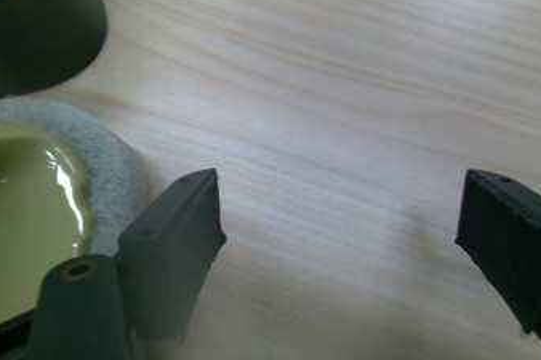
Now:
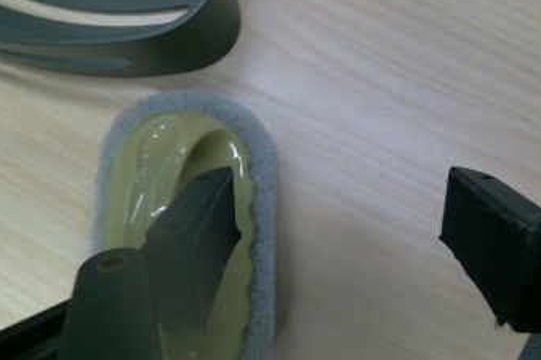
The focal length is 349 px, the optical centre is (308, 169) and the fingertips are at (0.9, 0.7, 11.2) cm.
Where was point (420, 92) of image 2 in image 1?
[331, 82]
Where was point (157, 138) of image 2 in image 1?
out of view
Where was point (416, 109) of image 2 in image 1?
[329, 103]
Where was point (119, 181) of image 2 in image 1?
out of view
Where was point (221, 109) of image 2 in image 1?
[52, 118]
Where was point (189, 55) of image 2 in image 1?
[31, 71]
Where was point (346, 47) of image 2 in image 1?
[237, 43]
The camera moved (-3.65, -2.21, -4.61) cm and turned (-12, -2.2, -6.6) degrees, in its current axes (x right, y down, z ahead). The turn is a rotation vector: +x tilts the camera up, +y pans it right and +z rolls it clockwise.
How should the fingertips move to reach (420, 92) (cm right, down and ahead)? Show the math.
Match in image 1: (331, 82)
Lens distortion: small
With the camera's turn undone = (331, 82) rotated by (12, 2.2, 6.6) degrees = (362, 3)
Shift in y = 3 − 92 = -89 px
Pixels from centre = 3 − 169 = -166 px
Depth = (focal length × move down − pixels from centre × move ahead) / shift = (349 × (-2.21) − (-166) × (-4.61)) / (-89) = (-771.29 − 765.26) / (-89) = -1536.55 / (-89) = 17.3 cm
Right of the camera = (x − centre x) × depth / focal length = (420 − 308) × 17.3 / 349 = 5.6 cm
Down from the camera = (y − centre y) × depth / focal length = (92 − 169) × 17.3 / 349 = -3.8 cm
From the fingertips = (right, down, depth) − fingertips = (5.6, -3.8, 17.3) − (0.9, 0.7, 11.2) = (4.7, -4.5, 6.1) cm
Would closing now pinch that exact spot? no
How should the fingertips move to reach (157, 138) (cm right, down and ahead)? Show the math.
Match in image 1: out of view, so can't triangulate
Depth by eye ≈ 13.7 cm
Right of the camera = (x − centre x) × depth / focal length = (157 − 308) × 13.7 / 349 = -5.9 cm
Down from the camera = (y − centre y) × depth / focal length = (138 − 169) × 13.7 / 349 = -1.2 cm
From the fingertips = (right, down, depth) − fingertips = (-5.9, -1.2, 13.7) − (0.9, 0.7, 11.2) = (-6.8, -1.9, 2.5) cm
Would closing now pinch that exact spot? no
